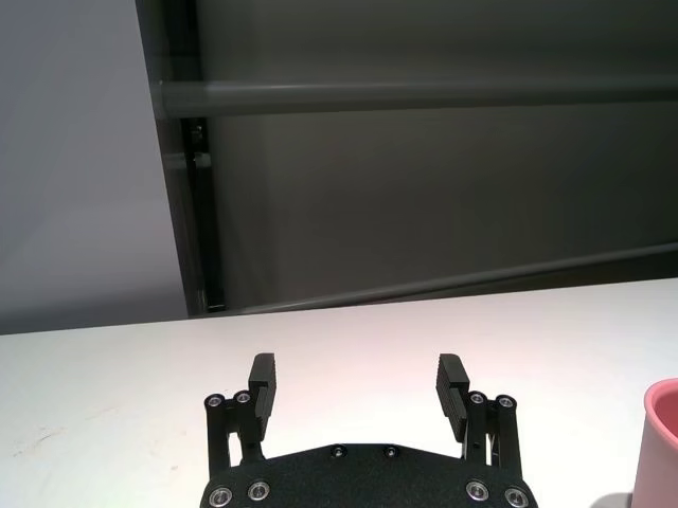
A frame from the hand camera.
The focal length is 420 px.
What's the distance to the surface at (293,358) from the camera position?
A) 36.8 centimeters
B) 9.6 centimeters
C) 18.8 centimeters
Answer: A) 36.8 centimeters
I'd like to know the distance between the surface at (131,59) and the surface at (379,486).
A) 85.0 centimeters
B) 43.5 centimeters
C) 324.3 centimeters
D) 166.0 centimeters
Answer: B) 43.5 centimeters
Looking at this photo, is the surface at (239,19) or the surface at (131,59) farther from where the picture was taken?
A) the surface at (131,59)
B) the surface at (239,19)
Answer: B) the surface at (239,19)
